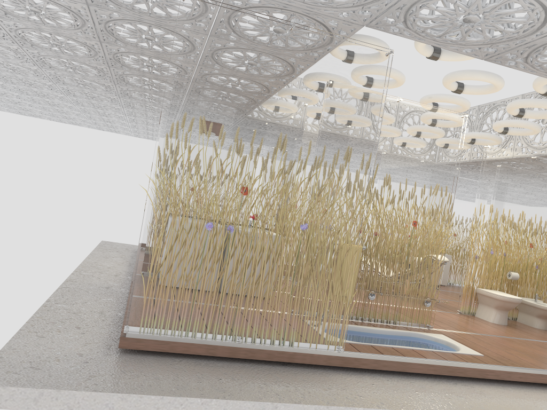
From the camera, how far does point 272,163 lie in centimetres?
379

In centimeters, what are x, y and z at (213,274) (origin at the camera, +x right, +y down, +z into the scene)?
(-47, 54, 370)

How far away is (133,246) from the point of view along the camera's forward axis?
993 centimetres

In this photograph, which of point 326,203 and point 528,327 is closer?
point 326,203

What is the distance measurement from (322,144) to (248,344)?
1.73 meters

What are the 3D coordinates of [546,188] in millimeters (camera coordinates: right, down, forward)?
(4316, -266, 7498)

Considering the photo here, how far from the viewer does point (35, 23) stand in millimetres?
5553

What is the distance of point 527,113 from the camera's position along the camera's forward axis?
6754mm

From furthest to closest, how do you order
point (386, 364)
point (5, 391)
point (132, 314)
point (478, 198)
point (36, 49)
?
point (478, 198) → point (36, 49) → point (386, 364) → point (132, 314) → point (5, 391)

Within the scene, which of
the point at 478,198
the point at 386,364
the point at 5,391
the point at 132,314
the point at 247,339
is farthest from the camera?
the point at 478,198

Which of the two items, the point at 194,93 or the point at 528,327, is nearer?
the point at 194,93

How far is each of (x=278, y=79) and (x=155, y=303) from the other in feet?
6.54

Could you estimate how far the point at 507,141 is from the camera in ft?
29.8

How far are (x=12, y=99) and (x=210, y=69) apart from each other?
35.7ft

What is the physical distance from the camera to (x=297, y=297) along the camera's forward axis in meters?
3.88

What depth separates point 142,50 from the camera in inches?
234

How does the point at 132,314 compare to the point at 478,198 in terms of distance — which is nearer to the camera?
the point at 132,314

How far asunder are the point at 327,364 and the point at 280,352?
43 cm

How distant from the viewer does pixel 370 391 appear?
3.67m

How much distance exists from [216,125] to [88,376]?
6.49ft

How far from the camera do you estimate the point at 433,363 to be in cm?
424

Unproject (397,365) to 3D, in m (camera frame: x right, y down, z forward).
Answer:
(1.09, 1.41, 4.15)

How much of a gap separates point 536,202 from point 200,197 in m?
6.05
